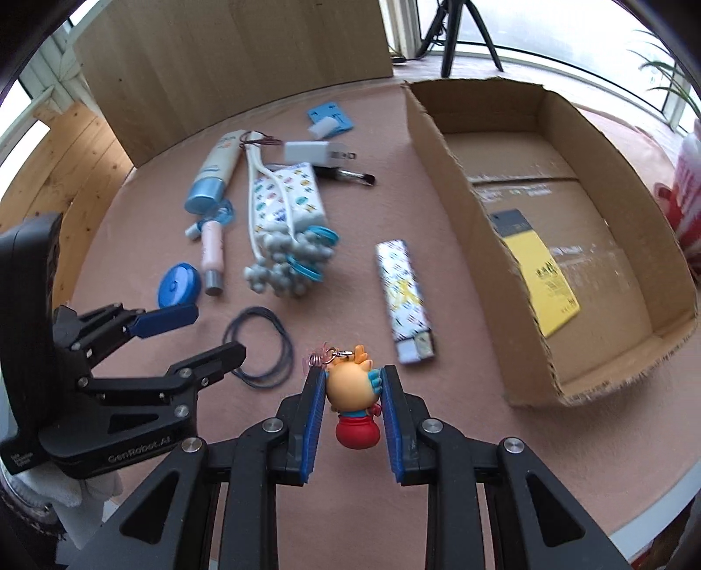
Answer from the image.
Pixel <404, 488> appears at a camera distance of 127mm.
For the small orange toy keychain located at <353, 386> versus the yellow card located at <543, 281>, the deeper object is the yellow card.
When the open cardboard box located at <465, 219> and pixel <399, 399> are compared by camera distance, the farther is the open cardboard box located at <465, 219>.
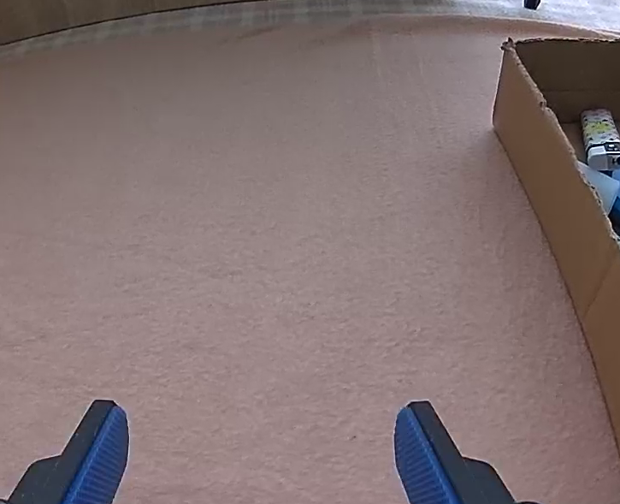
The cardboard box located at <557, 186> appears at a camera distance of 228mm.
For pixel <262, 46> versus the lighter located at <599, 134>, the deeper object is pixel <262, 46>.
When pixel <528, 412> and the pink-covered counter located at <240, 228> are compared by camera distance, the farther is the pink-covered counter located at <240, 228>.
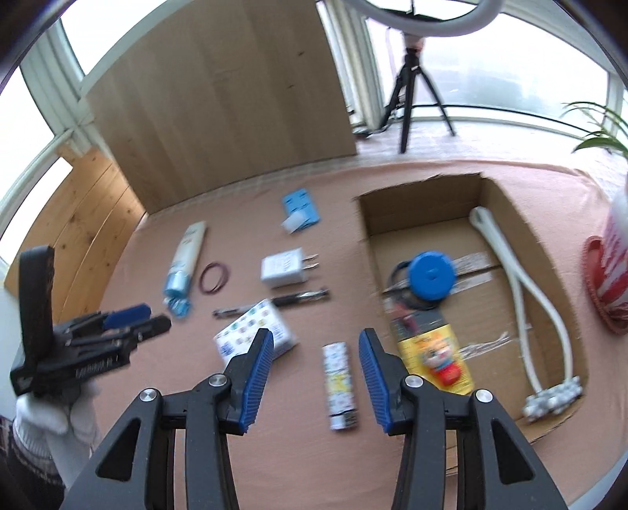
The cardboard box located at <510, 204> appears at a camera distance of 175mm.
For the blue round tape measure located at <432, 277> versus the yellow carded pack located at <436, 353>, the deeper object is the blue round tape measure.
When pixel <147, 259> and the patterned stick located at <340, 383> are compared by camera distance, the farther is pixel <147, 259>.
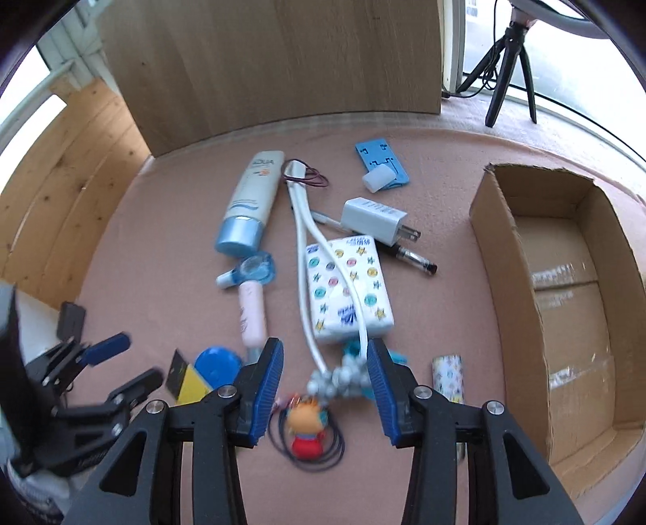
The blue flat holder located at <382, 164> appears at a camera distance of 214mm.
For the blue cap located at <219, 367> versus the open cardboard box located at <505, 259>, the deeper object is the blue cap.
